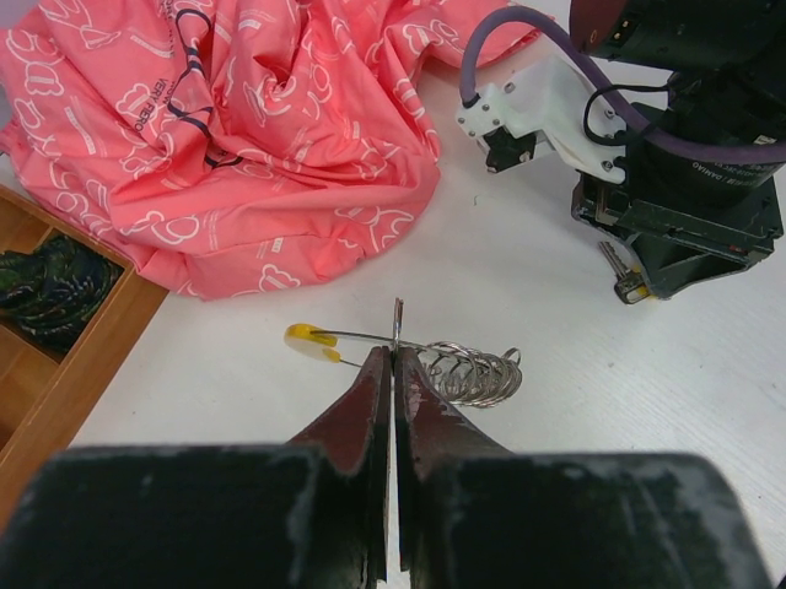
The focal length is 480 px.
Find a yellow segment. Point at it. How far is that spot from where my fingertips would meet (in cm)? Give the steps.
Where the fingertips would meet: at (392, 355), depth ≈ 14.9 cm
Yellow segment: at (317, 346), depth ≈ 36.5 cm
Forward = object depth - fingertip depth = 36.5 - 14.9 = 21.6 cm
Right of the fingertips ≈ -6.1 cm
Down from the fingertips ≈ 2.1 cm
Total distance = √(forward² + right² + down²) = √(21.6² + (-6.1)² + 2.1²) = 22.5 cm
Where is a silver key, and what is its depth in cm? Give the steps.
Pixel: (631, 288)
Edges: (607, 241), (637, 302)
Span in pixels = √((637 - 607)² + (302 - 241)²) = 68 px
Real span ≈ 4.9 cm
Distance from the camera = focal length · real span / span in pixels = 480 · 4.9 / 68 = 34.6 cm
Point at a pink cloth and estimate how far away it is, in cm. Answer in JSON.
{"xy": [243, 144], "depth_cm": 38.7}
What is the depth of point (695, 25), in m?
0.157
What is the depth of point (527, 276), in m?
0.357
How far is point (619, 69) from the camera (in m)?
0.394
